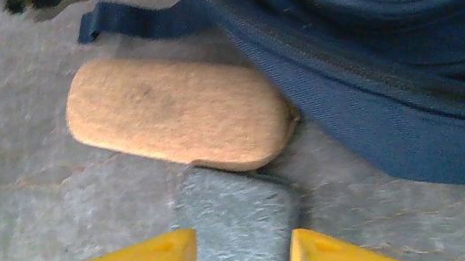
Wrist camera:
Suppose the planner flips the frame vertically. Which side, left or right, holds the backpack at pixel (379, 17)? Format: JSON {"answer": "right"}
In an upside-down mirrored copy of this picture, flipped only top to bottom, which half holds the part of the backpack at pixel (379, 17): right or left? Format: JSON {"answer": "right"}
